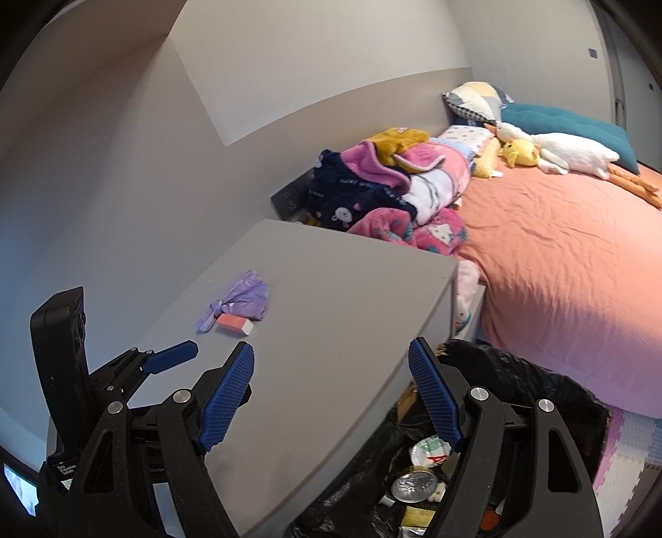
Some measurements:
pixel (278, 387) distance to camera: 28.6 centimetres
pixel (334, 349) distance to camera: 30.1 centimetres
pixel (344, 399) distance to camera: 25.1 centimetres
